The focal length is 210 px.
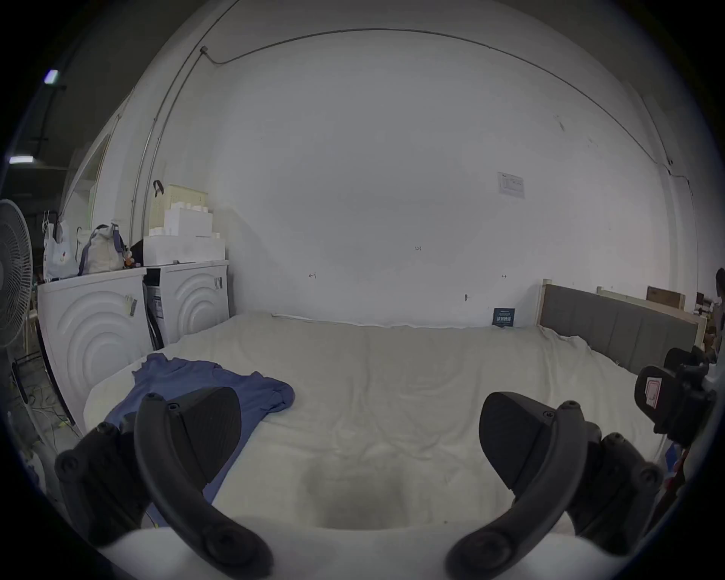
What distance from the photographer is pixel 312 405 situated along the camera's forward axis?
49.1 cm

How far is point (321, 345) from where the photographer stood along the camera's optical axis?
2.841 ft

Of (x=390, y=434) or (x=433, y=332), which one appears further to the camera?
(x=433, y=332)

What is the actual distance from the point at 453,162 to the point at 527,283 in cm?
96.7

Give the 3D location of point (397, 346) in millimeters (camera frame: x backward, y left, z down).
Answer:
(-903, -151, 242)

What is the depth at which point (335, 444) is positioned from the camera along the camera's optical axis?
0.371m

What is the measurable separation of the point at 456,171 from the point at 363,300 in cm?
103.2

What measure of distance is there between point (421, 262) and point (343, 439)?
1.079 m

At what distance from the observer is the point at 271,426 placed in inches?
15.56

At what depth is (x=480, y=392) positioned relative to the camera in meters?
0.540

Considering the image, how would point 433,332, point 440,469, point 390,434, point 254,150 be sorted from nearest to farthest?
point 440,469
point 390,434
point 433,332
point 254,150

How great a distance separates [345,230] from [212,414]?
1285 mm

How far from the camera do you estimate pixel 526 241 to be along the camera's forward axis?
3.845 feet

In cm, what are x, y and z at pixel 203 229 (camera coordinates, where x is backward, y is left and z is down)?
(-103.8, 97.1, -37.5)

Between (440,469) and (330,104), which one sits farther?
(330,104)

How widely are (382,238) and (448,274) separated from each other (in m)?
0.466

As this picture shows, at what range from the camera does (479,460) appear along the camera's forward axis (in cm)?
30.3

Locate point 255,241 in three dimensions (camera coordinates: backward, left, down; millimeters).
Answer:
(-1335, 741, -338)

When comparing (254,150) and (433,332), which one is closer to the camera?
(433,332)

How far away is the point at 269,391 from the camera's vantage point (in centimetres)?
49.8

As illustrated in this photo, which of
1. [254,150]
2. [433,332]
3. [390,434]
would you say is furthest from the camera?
[254,150]

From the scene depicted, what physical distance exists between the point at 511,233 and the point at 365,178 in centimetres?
102.4

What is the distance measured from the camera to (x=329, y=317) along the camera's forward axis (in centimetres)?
135.3
